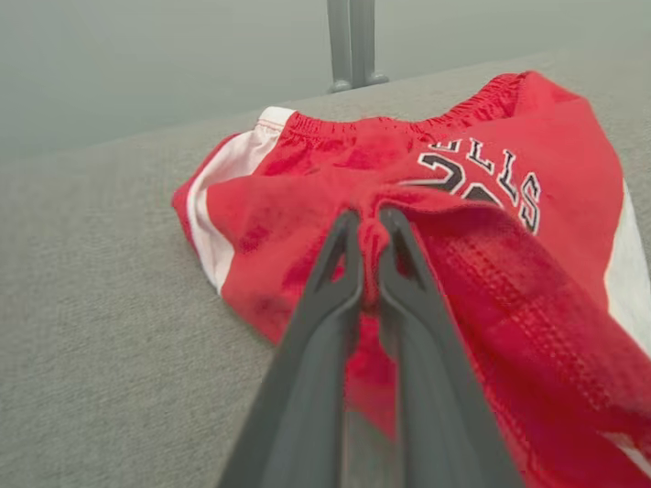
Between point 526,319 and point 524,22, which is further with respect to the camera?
point 524,22

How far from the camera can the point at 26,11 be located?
0.51 m

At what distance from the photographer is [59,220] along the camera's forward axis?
0.28 m

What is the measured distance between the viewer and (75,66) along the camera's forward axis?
563 millimetres

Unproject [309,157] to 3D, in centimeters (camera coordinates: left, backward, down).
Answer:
(1.1, -28.6, -5.6)

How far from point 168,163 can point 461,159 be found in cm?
24.2

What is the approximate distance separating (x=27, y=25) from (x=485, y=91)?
538 mm

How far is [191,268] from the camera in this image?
0.788ft

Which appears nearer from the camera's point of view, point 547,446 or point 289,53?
point 547,446

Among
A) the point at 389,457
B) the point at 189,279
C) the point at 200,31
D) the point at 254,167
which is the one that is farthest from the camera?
the point at 200,31

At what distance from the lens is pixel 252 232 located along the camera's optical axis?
0.682 feet

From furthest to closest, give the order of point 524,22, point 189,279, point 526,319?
point 524,22, point 189,279, point 526,319

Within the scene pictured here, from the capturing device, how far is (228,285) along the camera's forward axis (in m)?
0.21

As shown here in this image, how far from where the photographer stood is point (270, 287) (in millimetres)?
188

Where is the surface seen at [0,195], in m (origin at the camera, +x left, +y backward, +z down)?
(0.222, -0.309, -0.033)

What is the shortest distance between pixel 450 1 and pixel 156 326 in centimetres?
66.4

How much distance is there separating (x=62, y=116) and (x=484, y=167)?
634 mm

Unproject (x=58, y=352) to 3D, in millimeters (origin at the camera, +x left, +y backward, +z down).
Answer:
(120, -211, 48)

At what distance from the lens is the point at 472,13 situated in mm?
676

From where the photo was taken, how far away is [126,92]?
604 mm

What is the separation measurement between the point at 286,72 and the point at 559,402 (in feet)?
2.08

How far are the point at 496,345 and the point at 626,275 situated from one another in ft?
0.35

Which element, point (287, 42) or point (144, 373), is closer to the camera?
point (144, 373)
